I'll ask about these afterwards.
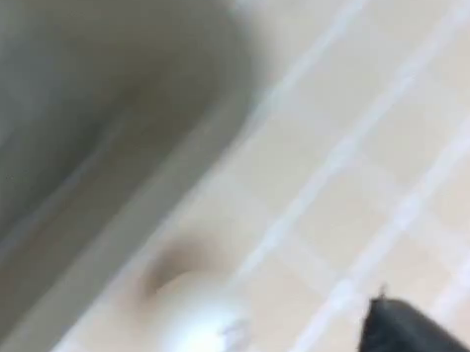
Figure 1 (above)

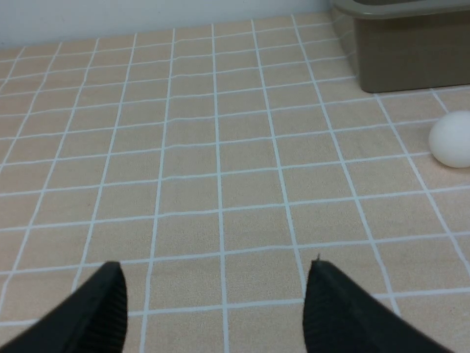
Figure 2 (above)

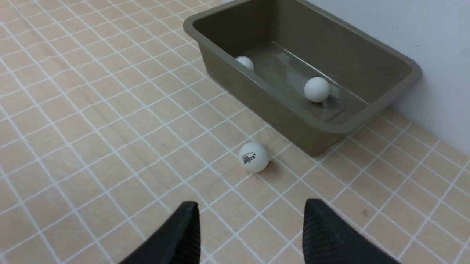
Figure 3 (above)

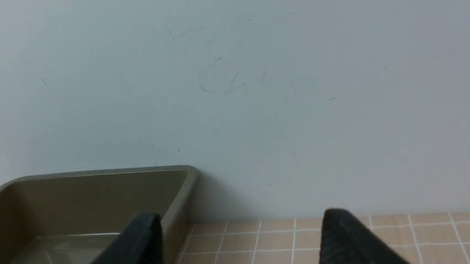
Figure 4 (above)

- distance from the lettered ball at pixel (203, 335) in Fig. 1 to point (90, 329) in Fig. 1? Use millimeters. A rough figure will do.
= 54
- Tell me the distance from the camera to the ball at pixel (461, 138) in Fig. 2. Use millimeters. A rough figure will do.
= 313
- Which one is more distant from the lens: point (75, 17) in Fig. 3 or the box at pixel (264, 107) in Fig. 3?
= point (75, 17) in Fig. 3
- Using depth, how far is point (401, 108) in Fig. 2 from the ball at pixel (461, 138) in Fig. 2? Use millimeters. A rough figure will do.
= 79
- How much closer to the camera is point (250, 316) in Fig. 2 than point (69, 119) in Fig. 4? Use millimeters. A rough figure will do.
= 466
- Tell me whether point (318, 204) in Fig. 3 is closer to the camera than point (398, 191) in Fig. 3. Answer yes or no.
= yes
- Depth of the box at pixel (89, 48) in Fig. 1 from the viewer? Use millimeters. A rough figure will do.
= 361
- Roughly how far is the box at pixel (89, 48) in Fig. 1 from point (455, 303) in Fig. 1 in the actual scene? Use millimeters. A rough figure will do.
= 216
